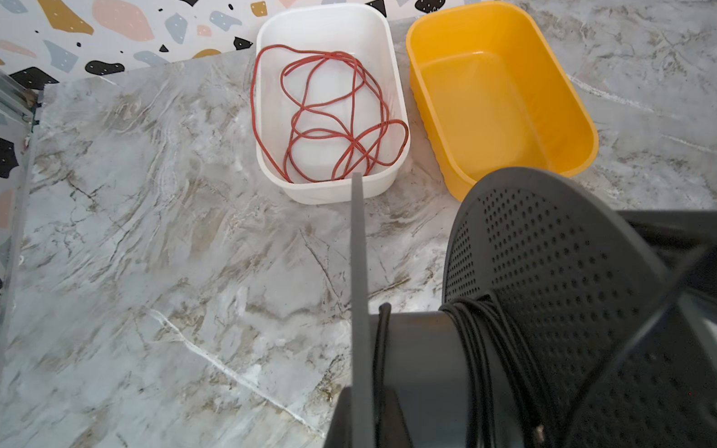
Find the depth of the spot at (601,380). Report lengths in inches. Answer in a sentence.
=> It's about 2.9 inches away.
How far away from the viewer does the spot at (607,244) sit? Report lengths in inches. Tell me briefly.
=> 2.9 inches, roughly.
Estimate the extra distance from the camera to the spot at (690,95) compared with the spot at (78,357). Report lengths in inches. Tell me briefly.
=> Around 2.8 inches, I think.
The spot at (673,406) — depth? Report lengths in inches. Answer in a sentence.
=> That's 2.3 inches.
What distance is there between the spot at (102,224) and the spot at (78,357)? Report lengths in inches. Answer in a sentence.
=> My estimate is 5.5 inches.
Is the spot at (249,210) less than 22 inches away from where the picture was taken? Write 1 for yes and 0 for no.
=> 1
